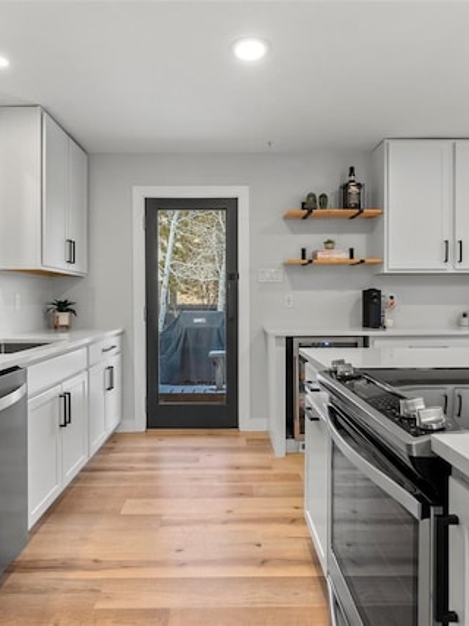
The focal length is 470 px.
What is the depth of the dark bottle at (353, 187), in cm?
371.1
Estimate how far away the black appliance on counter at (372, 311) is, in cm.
375.4
